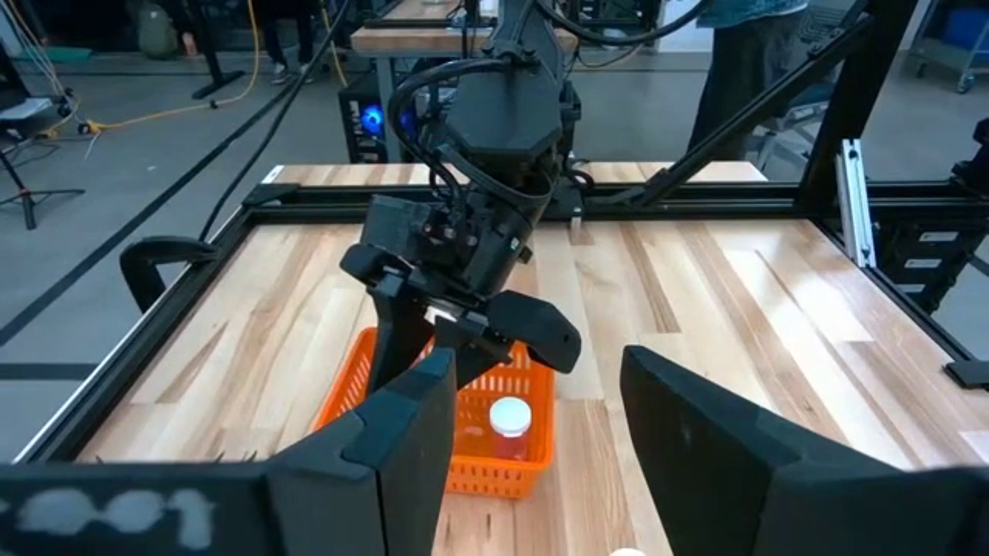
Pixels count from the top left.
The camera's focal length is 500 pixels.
### Where do I need to move, side to side and up and down, to be pointing at the white cap at [510, 414]?
left 3 mm, then down 133 mm

### Quick check: fingertips to the white cap at [510, 414], along the approach axis, how far?
174 mm

### sideways move needed to align with the orange basket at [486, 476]?
left 18 mm

### Looking at the wrist feed, should the fingers be moved up or down to point at the orange basket?
down

### I need the approach-axis distance from the fingertips to the orange basket.
159 mm

